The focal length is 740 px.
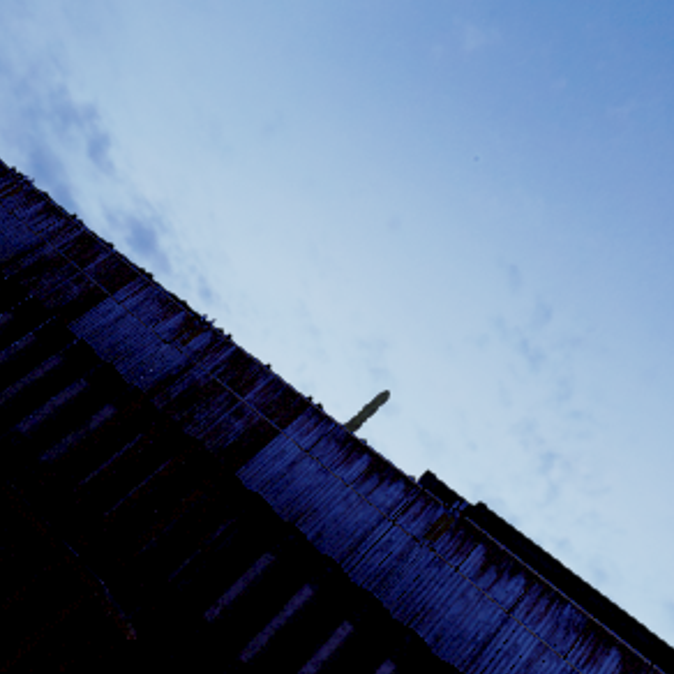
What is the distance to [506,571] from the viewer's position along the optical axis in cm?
952

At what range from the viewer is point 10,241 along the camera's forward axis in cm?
1320

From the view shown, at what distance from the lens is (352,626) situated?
6665mm

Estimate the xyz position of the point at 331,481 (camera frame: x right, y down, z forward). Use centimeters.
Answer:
(-12, 204, 1032)

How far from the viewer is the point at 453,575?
9471 millimetres

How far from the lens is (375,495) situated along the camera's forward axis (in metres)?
10.2

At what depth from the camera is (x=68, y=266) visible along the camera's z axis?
42.2 ft

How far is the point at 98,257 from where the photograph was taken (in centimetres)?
1298

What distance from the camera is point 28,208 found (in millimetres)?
13767

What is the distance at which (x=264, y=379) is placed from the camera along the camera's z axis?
11.4 metres
